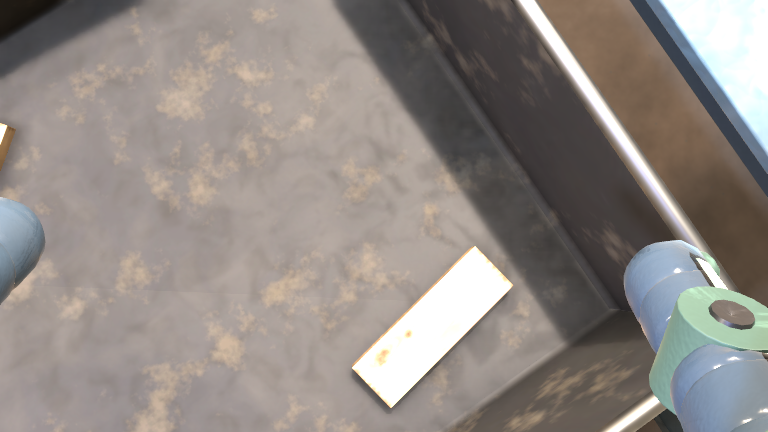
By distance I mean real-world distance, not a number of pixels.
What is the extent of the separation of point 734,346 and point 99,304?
0.578 meters

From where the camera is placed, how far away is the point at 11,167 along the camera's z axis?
0.589 meters

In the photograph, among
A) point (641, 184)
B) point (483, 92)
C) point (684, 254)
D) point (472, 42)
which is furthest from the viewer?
point (483, 92)

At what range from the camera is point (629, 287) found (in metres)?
0.092

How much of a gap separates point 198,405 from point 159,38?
304 millimetres

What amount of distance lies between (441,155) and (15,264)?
0.537 meters

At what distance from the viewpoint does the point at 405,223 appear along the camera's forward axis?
1.977 ft

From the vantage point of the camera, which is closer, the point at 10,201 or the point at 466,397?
the point at 10,201

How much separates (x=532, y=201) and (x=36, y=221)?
0.549m

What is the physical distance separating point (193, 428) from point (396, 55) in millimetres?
350

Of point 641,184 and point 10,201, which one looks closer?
point 10,201

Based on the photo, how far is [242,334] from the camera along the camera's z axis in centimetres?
58.9

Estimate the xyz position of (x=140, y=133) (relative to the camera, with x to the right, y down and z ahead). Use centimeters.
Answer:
(-20.1, -6.8, 59.6)

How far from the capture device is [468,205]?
0.607 m

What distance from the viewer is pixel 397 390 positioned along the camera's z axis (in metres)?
0.576

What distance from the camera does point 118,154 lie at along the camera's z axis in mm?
594

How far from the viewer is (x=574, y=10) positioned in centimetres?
118.9

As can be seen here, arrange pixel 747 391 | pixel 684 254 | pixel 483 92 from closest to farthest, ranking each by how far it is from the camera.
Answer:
pixel 747 391 → pixel 684 254 → pixel 483 92

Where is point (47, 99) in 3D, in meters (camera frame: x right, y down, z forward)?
(-0.277, -0.096, 0.594)

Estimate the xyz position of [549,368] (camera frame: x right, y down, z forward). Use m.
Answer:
(0.133, 0.122, 0.580)

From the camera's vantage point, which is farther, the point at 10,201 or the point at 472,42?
the point at 472,42

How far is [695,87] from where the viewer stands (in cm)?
41.3

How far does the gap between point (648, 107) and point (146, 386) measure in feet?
3.028
